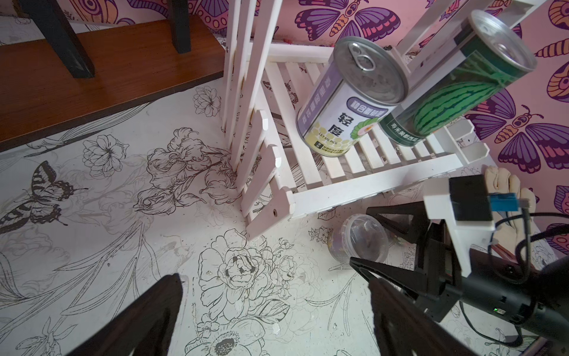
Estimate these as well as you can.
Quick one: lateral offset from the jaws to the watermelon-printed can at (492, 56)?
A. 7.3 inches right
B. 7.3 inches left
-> A.
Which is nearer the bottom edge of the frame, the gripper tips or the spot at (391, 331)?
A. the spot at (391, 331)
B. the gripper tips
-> A.
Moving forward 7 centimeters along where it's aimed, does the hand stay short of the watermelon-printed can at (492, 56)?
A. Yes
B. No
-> A.
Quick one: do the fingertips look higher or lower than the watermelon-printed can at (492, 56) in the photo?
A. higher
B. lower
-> B.
